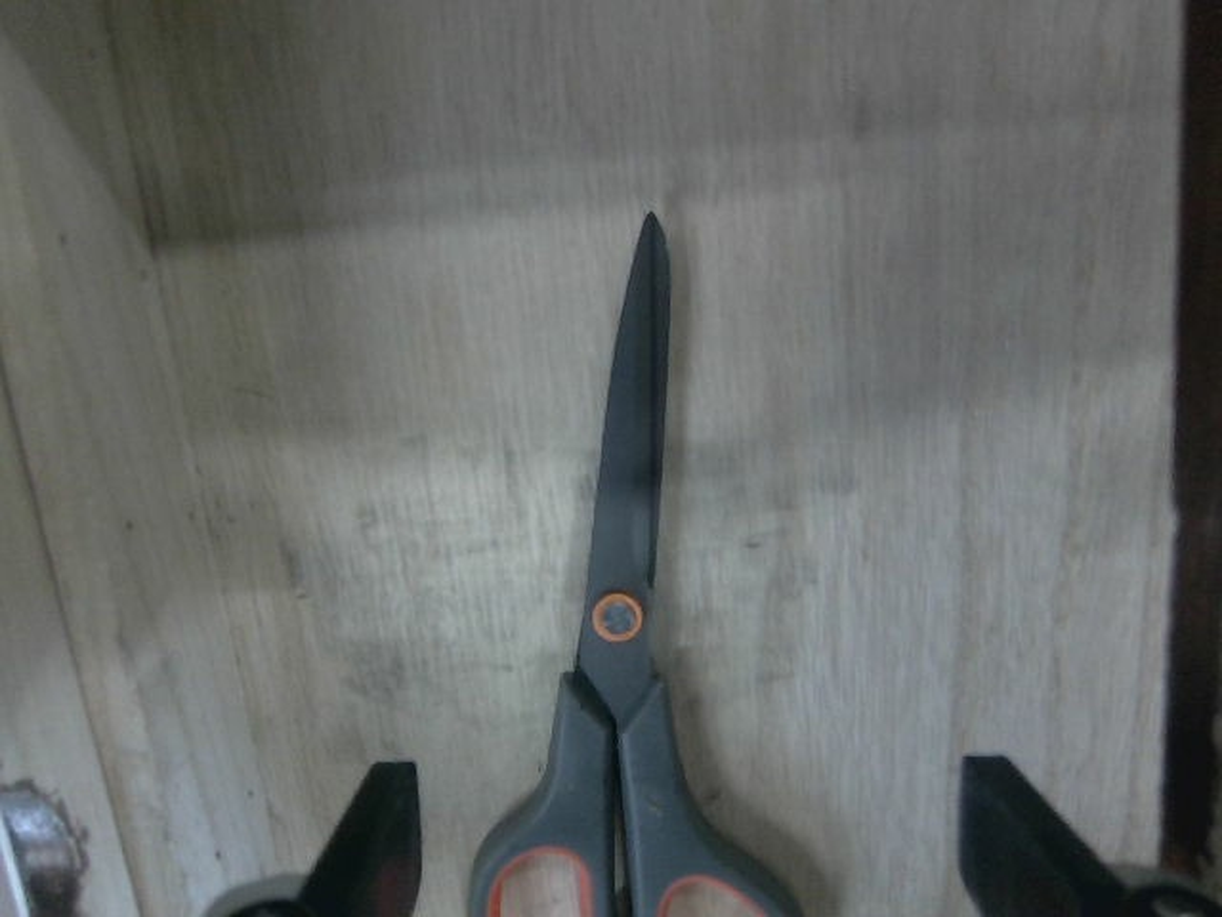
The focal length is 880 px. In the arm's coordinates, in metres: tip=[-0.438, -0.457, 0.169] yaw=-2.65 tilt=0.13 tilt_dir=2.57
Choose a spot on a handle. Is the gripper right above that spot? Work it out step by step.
Handle: at (566, 820)
Spot straight below the gripper: (665, 698)
Gap right in the picture ≈ -0.022 m
Gap up in the picture ≈ -0.029 m
Picture right, in the arm's axes = (cos(yaw), sin(yaw)) = (cos(-2.65), sin(-2.65)) = (-0.882, -0.472)
Picture up, in the arm's axes = (-sin(yaw), cos(yaw)) = (0.472, -0.882)
Move = gap right * picture right + gap up * picture up = -0.022 * (-0.882, -0.472) + (-0.029) * (0.472, -0.882) = (0.006, 0.036) m
Goal = tip + move = (-0.438, -0.457) + (0.006, 0.036) = (-0.432, -0.421) m
Distance to move = sqrt(0.006^2 + 0.036^2) = 0.036 m
Lined up (within 0.02 m)? 0.036 >= 0.02, so no
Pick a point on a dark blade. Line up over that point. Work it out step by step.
Dark blade: at (631, 472)
Spot straight below the gripper: (665, 698)
Gap right in the picture ≈ -0.008 m
Gap up in the picture ≈ 0.049 m
Picture right, in the arm's axes = (cos(yaw), sin(yaw)) = (cos(-2.65), sin(-2.65)) = (-0.882, -0.472)
Picture up, in the arm's axes = (-sin(yaw), cos(yaw)) = (0.472, -0.882)
Move = gap right * picture right + gap up * picture up = -0.008 * (-0.882, -0.472) + 0.049 * (0.472, -0.882) = (0.030, -0.039) m
Goal = tip + move = (-0.438, -0.457) + (0.030, -0.039) = (-0.408, -0.496) m
Distance to move = sqrt(0.030^2 + (-0.039)^2) = 0.049 m
Lined up before moving (within 0.02 m)? 0.049 >= 0.02, so no
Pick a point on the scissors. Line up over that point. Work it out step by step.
Scissors: at (613, 759)
Spot straight below the gripper: (665, 698)
Gap right in the picture ≈ -0.012 m
Gap up in the picture ≈ -0.015 m
Picture right, in the arm's axes = (cos(yaw), sin(yaw)) = (cos(-2.65), sin(-2.65)) = (-0.882, -0.472)
Picture up, in the arm's axes = (-sin(yaw), cos(yaw)) = (0.472, -0.882)
Move = gap right * picture right + gap up * picture up = -0.012 * (-0.882, -0.472) + (-0.015) * (0.472, -0.882) = (0.004, 0.019) m
Goal = tip + move = (-0.438, -0.457) + (0.004, 0.019) = (-0.434, -0.438) m
Distance to move = sqrt(0.004^2 + 0.019^2) = 0.019 m
Lined up before moving (within 0.02 m)? 0.019 < 0.02, so yes
